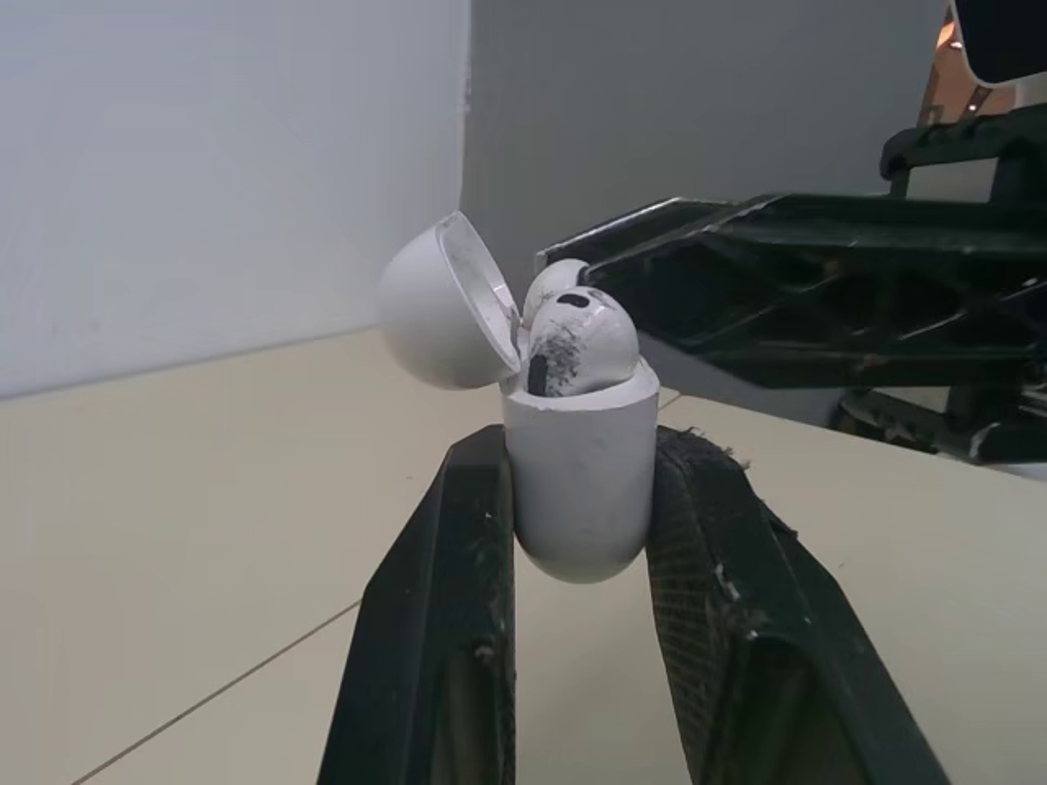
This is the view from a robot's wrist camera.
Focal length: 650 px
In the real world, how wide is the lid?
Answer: 17 mm
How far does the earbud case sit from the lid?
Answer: 28 mm
